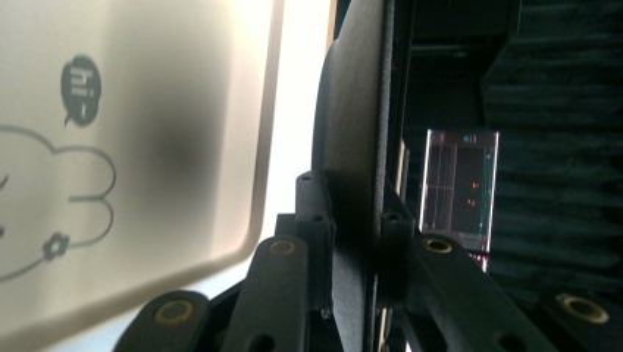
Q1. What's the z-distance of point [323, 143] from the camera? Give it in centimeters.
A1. 16.3

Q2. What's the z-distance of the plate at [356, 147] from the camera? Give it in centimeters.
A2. 8.4

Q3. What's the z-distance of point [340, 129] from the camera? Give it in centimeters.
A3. 10.8

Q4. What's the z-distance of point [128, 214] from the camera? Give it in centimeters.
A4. 17.8

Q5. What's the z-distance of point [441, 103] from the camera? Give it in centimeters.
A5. 175.1

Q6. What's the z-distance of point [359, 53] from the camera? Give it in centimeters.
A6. 8.6

